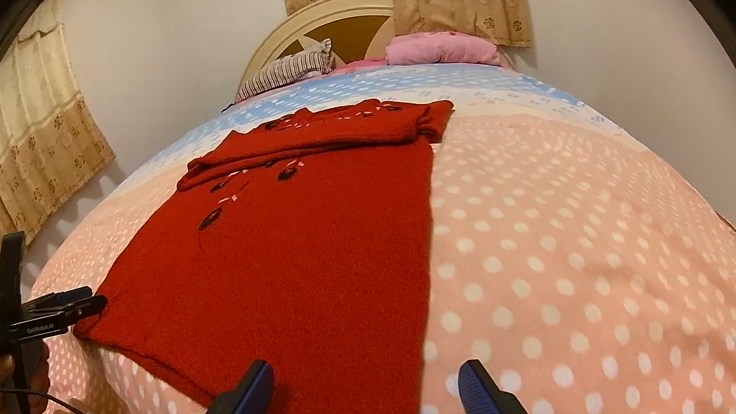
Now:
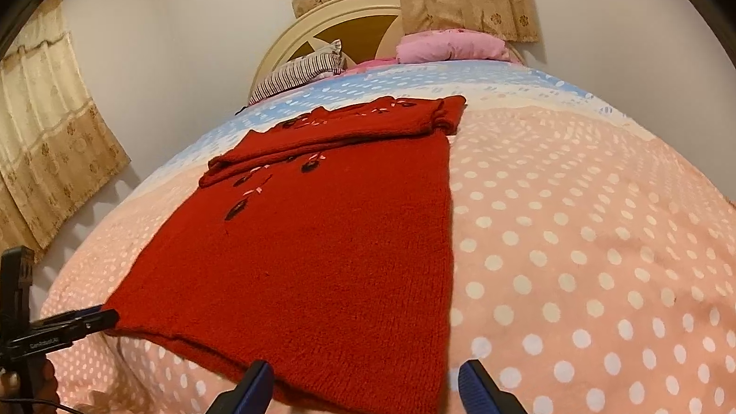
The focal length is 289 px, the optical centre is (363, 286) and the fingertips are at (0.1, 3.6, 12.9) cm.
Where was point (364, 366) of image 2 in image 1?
[332, 404]
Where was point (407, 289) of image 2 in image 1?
[381, 318]
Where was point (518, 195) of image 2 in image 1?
[503, 214]
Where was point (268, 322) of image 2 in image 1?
[240, 347]
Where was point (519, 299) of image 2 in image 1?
[498, 332]
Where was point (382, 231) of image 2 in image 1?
[359, 250]
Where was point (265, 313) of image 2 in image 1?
[237, 336]
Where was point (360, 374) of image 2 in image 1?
[327, 413]
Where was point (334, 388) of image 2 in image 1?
out of view
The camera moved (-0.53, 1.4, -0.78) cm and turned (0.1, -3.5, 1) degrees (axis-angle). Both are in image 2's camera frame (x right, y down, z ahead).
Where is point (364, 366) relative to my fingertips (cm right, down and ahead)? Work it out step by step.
Match in image 1: (332, 404)
Lens distortion: too large to triangulate
Estimated depth ~ 12.0 cm
Right of the camera = (x - centre x) * depth / focal length = (364 - 363) * 12.0 / 289 = 0.0 cm
Down from the camera = (y - centre y) * depth / focal length = (366 - 286) * 12.0 / 289 = 3.3 cm
Offset = (right, down, depth) - fingertips = (0.0, 3.3, 12.0) - (0.1, 3.6, 12.9) = (-0.1, -0.3, -0.9) cm
If I closed now, would that point be between the fingertips? yes
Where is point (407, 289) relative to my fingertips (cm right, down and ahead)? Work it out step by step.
Match in image 1: (381, 318)
Lens distortion: small
Corrected for the turn = (381, 318) rotated by (-0.1, 3.5, -1) degrees = (399, 318)
Shift in y = 318 - 289 = 29 px
Pixels from centre = 318 - 286 = 32 px
Depth = (focal length * move down - pixels from centre * move ahead) / shift = (289 * 1.4 - 32 * (-0.78)) / 29 = (404.6 - (-24.96)) / 29 = 429.56 / 29 = 14.8 cm
Right of the camera = (x - centre x) * depth / focal length = (407 - 363) * 14.8 / 289 = 2.3 cm
Down from the camera = (y - centre y) * depth / focal length = (289 - 286) * 14.8 / 289 = 0.2 cm
Offset = (right, down, depth) - fingertips = (2.3, 0.2, 14.8) - (0.1, 3.6, 12.9) = (2.2, -3.4, 1.9) cm
If I closed now, would that point be between the fingertips? no
